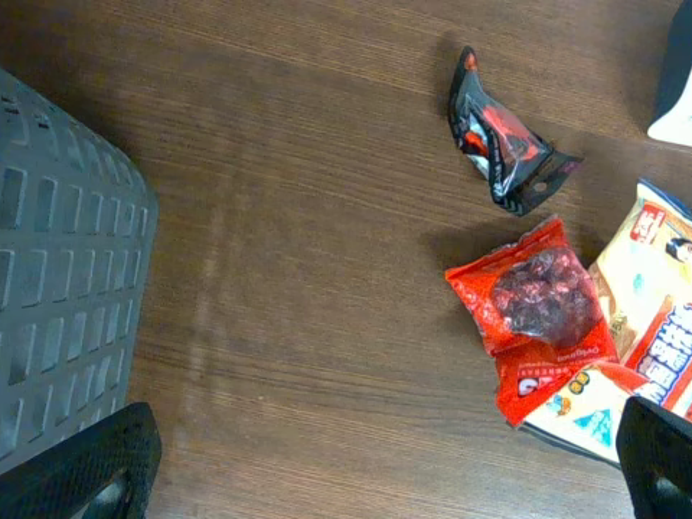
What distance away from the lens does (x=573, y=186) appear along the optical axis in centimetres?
38.3

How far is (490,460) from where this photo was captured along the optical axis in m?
0.386

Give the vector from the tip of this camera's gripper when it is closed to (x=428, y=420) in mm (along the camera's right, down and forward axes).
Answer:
(62, 102, 295)

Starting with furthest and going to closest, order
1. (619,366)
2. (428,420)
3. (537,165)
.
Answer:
(428,420) → (537,165) → (619,366)

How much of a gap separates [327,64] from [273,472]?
0.347 meters

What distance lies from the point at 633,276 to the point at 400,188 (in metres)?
0.197

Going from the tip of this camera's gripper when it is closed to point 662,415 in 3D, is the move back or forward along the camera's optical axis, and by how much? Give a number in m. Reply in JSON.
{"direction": "back", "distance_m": 0.018}

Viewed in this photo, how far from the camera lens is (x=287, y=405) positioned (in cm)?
39.8

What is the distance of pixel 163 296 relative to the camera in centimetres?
40.6

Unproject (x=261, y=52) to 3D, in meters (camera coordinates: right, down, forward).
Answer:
(-0.070, -0.175, 0.403)

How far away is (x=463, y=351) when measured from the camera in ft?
1.274

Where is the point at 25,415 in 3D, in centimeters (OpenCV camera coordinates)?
(-15.9, 7.8, 24.7)

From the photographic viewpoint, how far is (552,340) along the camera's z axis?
0.342 meters

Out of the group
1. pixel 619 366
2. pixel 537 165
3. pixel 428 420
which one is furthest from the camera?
pixel 428 420

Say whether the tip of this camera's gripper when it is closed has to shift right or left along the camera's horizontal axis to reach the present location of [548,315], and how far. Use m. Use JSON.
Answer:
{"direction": "right", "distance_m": 0.147}

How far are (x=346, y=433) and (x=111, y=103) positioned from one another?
1.116 ft

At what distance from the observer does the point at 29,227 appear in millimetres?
227

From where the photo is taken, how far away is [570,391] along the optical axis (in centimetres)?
35.4

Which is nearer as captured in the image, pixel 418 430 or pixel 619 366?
pixel 619 366

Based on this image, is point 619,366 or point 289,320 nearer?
point 619,366

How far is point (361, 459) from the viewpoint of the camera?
394 mm

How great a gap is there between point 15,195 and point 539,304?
32.5 cm

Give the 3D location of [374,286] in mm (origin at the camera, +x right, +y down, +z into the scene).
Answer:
(24, 22, 394)

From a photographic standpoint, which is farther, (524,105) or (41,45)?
(41,45)

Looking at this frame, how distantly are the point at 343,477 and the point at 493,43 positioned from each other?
1.280 ft

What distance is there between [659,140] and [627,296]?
0.145 m

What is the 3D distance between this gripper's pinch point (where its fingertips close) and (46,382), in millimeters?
240
